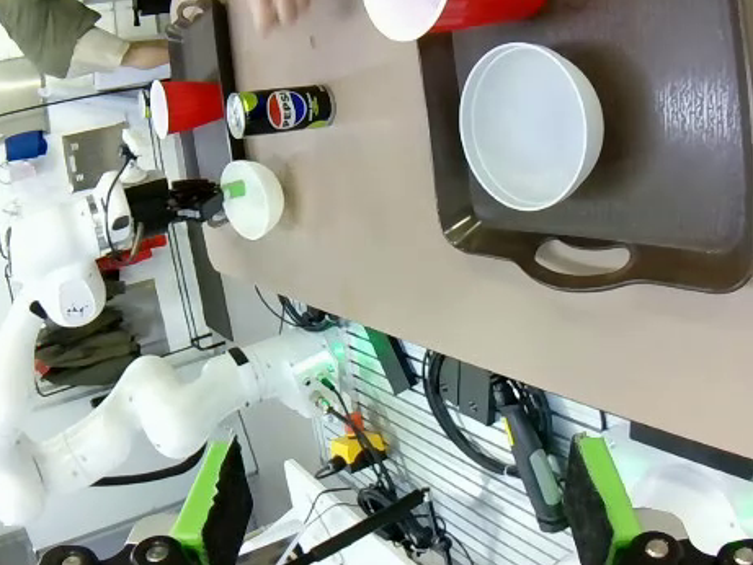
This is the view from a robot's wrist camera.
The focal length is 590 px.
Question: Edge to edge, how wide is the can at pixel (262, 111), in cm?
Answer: 4.8 centimeters wide.

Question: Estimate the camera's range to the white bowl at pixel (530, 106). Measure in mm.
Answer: 418 millimeters from the camera.

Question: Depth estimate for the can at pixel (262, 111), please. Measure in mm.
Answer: It's about 613 millimeters away.

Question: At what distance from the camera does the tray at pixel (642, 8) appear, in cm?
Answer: 33.1 centimeters from the camera.

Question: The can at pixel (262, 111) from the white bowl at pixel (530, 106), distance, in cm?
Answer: Roughly 31.9 centimeters in a straight line.

